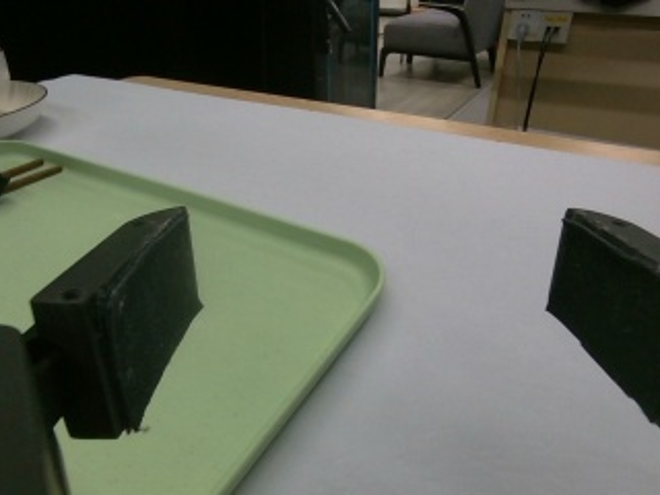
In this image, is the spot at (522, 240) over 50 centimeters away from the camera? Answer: nope
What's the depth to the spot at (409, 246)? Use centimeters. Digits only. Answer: 26.4
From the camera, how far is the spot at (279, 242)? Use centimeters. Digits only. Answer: 26.1
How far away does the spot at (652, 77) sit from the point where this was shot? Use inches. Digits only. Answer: 48.5
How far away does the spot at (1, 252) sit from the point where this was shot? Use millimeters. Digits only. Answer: 266
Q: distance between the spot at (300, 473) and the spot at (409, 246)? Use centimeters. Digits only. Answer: 14.9
